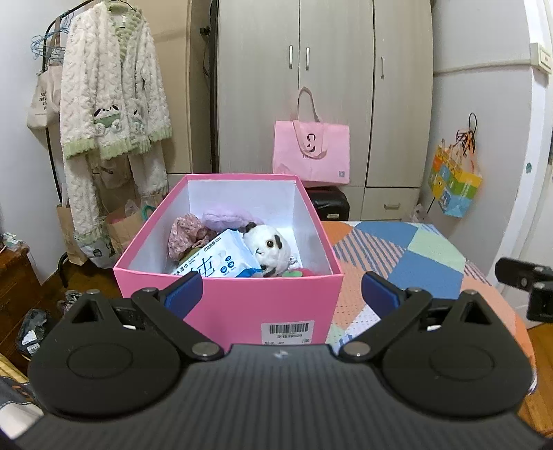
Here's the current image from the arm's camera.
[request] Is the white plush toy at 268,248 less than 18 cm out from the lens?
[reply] nope
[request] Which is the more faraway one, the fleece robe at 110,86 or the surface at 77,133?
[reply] fleece robe at 110,86
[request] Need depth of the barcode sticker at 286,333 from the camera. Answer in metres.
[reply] 0.230
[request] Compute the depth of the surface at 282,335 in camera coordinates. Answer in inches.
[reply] 9.1
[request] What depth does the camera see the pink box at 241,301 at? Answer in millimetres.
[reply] 206
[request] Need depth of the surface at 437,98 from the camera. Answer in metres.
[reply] 1.049
